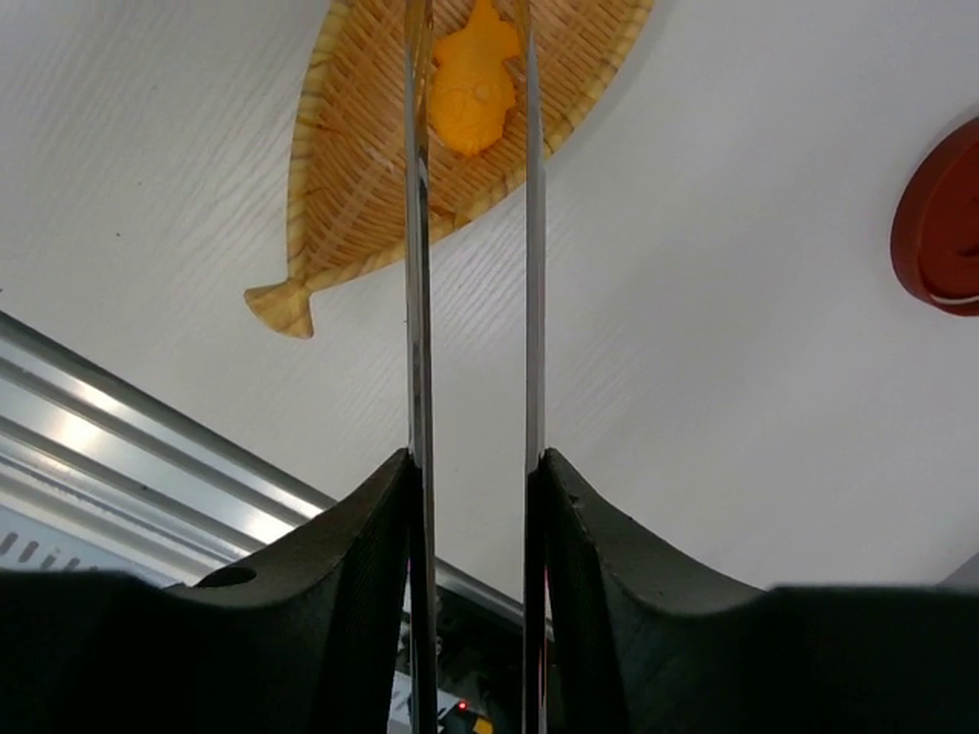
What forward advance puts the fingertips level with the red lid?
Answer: The axial distance from the jaws to the red lid is 0.20 m.
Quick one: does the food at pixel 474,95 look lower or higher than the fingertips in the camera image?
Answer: In the camera image, the food at pixel 474,95 appears higher than the fingertips.
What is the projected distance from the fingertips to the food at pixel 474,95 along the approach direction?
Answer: The along-axis distance from the fingertips to the food at pixel 474,95 works out to 0.17 m.
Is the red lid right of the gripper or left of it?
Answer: With the gripper as reference, the red lid sits to the right.
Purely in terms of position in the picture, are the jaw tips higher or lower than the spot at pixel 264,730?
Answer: The jaw tips are higher in the picture.
